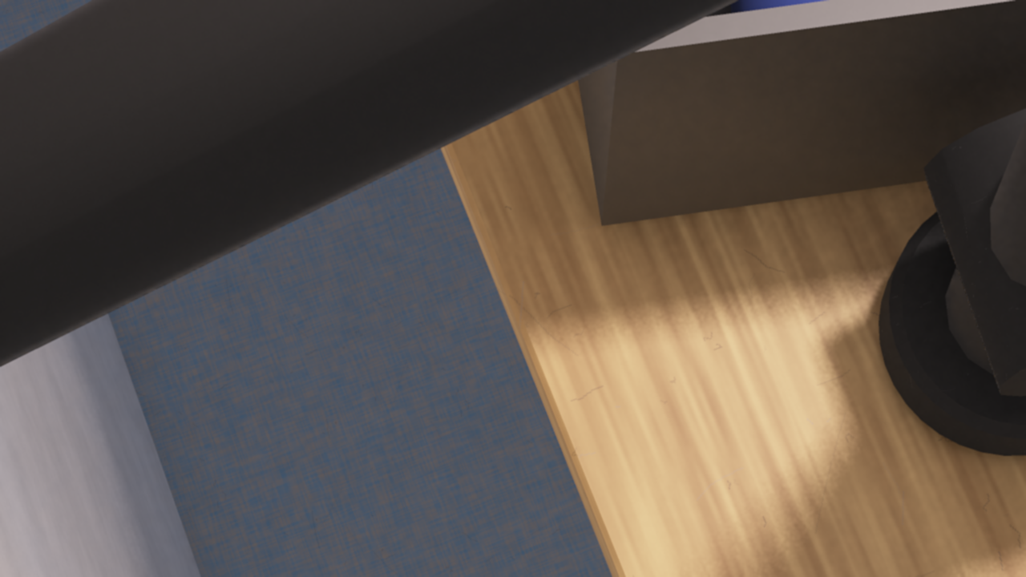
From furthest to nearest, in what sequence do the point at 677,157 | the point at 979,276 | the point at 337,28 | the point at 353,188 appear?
the point at 677,157 → the point at 979,276 → the point at 353,188 → the point at 337,28

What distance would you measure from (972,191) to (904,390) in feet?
0.39

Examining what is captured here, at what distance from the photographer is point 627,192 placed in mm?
884

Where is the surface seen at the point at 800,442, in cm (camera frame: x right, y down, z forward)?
(10.4, 5.6, 89.5)

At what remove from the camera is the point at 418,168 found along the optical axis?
1.90 metres

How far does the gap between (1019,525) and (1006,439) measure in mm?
40

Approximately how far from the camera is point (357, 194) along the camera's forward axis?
189.4 cm

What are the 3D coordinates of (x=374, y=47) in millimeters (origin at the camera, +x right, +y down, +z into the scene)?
(-24, -42, 428)

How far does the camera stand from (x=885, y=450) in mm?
894

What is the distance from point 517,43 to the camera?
42.5 cm

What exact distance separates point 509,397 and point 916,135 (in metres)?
1.00

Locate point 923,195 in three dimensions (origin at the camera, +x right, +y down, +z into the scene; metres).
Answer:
(0.153, -0.035, 0.922)

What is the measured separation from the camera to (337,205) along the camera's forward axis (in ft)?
6.21

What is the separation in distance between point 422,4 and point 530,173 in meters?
0.50

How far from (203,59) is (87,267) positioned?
50mm

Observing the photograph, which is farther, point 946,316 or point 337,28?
point 946,316

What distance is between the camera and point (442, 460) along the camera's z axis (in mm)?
1834

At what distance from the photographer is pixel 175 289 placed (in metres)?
1.87

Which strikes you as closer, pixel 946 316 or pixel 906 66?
pixel 906 66

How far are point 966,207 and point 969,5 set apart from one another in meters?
0.07

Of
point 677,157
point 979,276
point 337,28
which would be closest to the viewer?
point 337,28

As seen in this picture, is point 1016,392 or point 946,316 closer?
point 1016,392

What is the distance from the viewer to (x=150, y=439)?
5.954 feet
